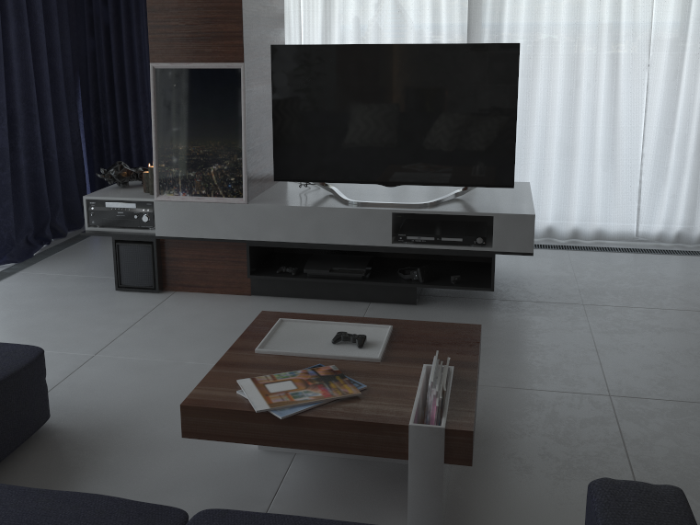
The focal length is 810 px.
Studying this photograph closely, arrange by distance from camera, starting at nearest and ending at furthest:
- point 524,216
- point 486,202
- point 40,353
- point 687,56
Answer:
point 40,353, point 524,216, point 486,202, point 687,56

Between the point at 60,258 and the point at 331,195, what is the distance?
6.08 feet

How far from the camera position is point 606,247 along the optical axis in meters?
5.20

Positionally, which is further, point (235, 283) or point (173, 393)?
point (235, 283)

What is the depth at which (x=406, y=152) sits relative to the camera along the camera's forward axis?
407 cm

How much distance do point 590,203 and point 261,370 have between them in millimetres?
3391

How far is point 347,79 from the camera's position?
158 inches

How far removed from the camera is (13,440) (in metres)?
2.61

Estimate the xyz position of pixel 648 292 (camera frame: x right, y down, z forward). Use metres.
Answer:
(1.57, 0.16, 4.32)

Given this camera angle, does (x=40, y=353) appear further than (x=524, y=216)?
No

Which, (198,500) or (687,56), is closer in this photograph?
(198,500)

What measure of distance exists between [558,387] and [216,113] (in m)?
2.09

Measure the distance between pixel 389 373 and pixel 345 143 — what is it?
6.24 feet

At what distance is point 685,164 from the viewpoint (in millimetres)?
5112

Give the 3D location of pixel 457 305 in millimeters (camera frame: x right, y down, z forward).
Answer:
(540, 215, 4123)

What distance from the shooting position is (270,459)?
266 centimetres

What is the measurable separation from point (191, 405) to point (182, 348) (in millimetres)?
1353

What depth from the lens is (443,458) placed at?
2.15 meters

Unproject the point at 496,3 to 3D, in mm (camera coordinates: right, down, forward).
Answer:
(909, -1613, 4996)

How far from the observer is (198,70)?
3989 mm

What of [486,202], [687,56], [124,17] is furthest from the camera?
[124,17]

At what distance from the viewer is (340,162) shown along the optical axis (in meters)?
4.14

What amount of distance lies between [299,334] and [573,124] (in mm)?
3055
